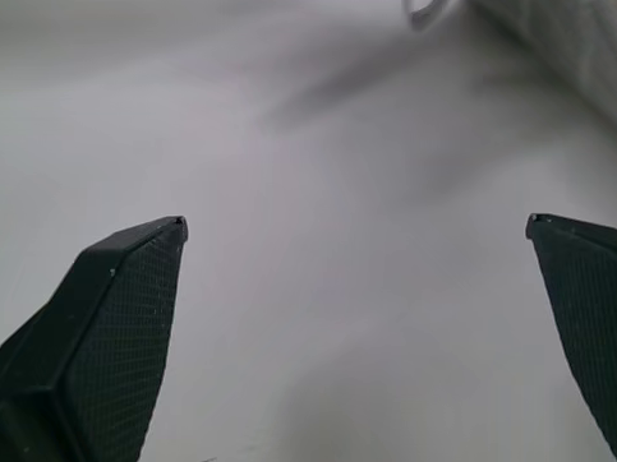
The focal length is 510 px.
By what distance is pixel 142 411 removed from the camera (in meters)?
0.078

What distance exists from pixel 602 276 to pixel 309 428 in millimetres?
73

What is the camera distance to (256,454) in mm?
116

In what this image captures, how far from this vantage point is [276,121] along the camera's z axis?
0.656 ft

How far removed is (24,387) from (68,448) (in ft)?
0.033

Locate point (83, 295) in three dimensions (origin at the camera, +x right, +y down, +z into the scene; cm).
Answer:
(-3.0, 0.8, 6.7)

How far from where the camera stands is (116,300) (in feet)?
0.228

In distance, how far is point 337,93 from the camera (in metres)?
0.209

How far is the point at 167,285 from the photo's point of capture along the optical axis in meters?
0.094

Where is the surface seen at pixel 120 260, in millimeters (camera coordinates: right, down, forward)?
(-27, 4, 72)

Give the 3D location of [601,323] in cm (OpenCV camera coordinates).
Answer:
(4.5, 1.4, 7.7)

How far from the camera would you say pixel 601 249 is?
7.8 centimetres

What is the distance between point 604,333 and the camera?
76 millimetres

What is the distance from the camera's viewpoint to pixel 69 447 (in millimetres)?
61

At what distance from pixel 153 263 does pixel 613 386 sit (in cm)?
7.4

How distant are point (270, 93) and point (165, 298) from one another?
135 mm
